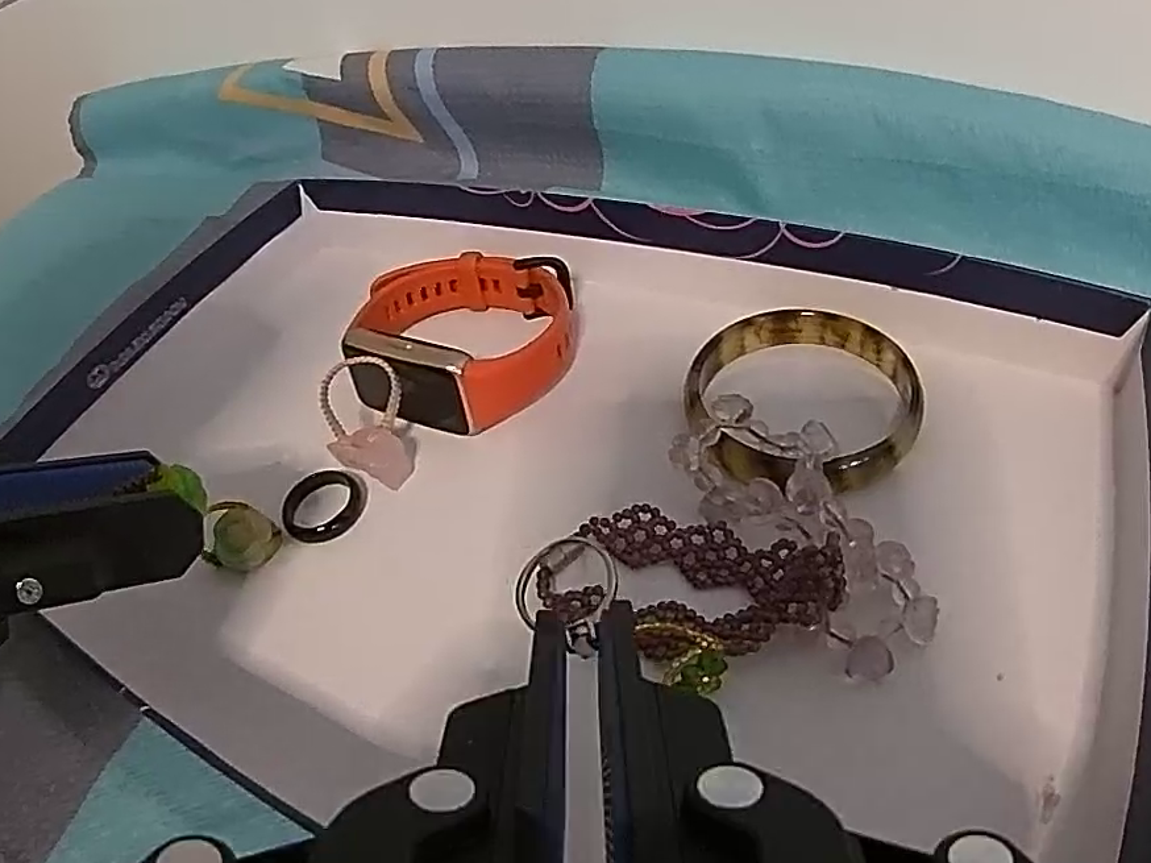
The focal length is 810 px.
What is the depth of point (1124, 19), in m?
0.198
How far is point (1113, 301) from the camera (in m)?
0.176
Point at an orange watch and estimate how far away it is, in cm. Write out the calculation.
Pixel: (449, 388)
Edge pixels: (346, 334), (573, 350)
Apparent size = √((573 - 346)² + (350 - 334)²) = 228 px
Real size ≈ 6.3 cm
Depth = focal length × real size / apparent size = 810 × 6.3 / 228 = 22.4 cm
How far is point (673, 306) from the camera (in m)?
0.238
